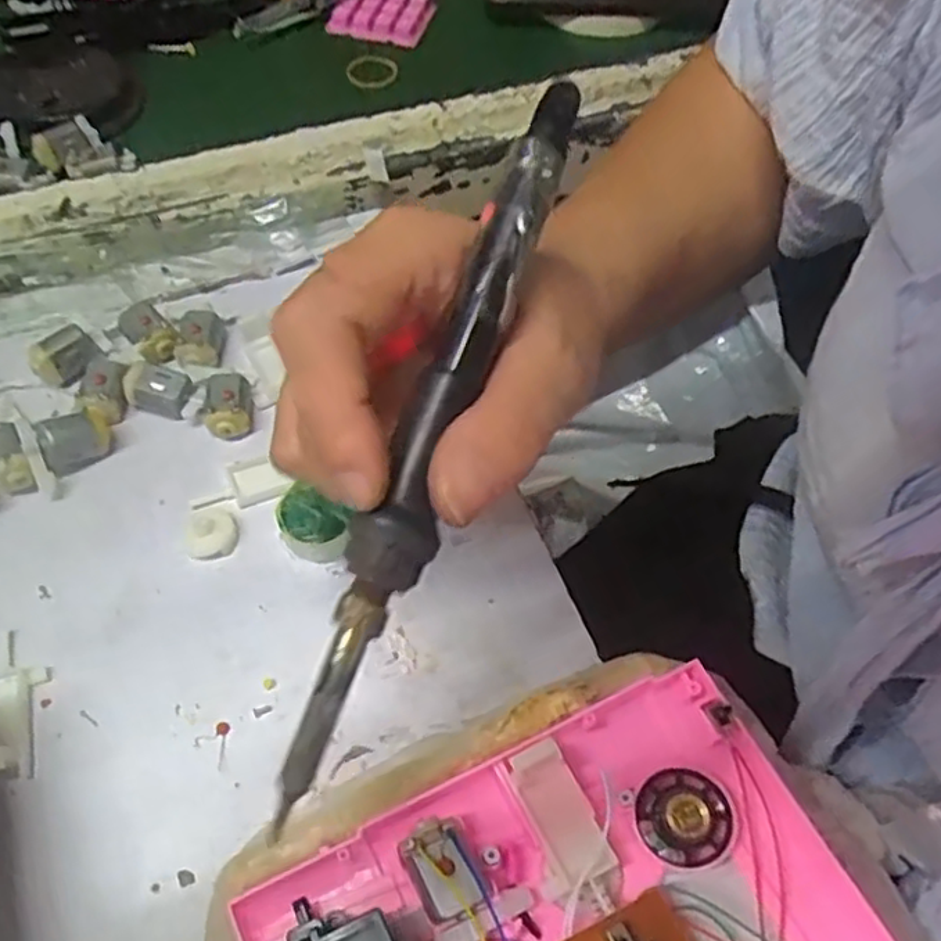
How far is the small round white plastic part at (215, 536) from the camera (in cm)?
33.5
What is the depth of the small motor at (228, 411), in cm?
36.1
